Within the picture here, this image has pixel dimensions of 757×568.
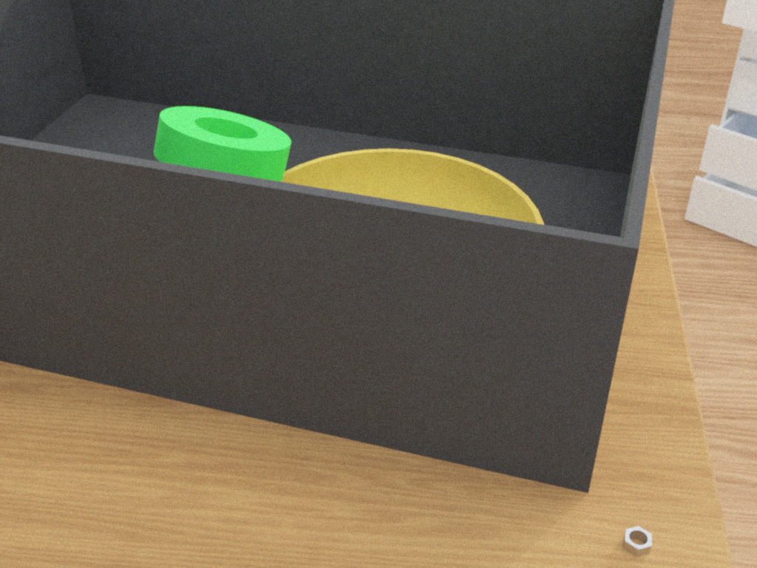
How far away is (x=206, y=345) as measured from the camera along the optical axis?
1.314ft

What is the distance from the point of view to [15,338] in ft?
1.425

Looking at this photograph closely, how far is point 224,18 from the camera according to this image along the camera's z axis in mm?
598

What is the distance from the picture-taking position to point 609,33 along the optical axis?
0.534 m

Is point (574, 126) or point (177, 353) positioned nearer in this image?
point (177, 353)

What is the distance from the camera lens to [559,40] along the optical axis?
1.787 ft

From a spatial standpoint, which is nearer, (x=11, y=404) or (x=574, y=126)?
(x=11, y=404)

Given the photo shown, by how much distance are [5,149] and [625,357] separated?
0.938ft

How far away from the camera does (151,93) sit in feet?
2.126

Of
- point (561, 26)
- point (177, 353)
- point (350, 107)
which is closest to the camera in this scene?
point (177, 353)

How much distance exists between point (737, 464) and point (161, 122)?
1.382 m

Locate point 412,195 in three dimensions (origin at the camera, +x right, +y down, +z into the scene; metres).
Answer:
(0.019, -0.048, 0.520)

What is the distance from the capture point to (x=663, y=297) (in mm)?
488

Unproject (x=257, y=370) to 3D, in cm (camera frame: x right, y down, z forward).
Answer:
(-5.0, 3.6, 40.0)

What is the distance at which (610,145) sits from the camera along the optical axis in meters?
0.573

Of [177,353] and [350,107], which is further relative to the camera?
[350,107]

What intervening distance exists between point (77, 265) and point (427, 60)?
26.8 centimetres

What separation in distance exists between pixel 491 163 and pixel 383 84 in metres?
0.083

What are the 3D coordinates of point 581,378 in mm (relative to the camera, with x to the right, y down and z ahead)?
(75, 35, 352)

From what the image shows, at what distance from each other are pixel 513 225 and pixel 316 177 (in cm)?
20.5

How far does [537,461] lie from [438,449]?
41mm

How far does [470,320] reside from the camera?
0.352m

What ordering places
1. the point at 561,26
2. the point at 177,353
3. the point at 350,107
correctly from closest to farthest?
the point at 177,353 → the point at 561,26 → the point at 350,107
